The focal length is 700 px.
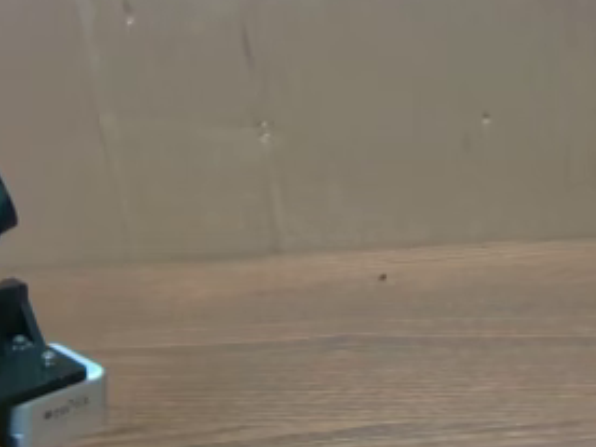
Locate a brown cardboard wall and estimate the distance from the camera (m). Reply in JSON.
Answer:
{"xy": [553, 59], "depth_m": 0.548}

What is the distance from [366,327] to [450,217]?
15.8cm

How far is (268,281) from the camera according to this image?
0.608m

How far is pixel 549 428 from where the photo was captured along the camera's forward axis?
0.371 m

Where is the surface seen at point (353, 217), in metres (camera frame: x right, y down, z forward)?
(0.051, -0.005, 0.634)

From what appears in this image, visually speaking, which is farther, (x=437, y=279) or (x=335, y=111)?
(x=335, y=111)

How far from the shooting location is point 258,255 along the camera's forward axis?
2.196ft

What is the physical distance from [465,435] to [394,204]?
27.9cm

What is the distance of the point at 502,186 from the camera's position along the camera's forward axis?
23.38 inches

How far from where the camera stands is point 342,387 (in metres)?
0.442

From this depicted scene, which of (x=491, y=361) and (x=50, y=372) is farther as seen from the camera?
(x=491, y=361)

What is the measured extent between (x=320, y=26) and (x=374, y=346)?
0.265 metres

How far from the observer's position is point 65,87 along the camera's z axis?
649mm

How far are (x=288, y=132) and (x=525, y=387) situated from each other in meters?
0.311

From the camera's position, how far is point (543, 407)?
1.273ft

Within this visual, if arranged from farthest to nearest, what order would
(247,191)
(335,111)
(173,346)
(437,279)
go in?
1. (247,191)
2. (335,111)
3. (437,279)
4. (173,346)

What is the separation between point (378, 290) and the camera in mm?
562

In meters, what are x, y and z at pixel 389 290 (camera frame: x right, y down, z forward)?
(0.075, 0.054, 0.559)
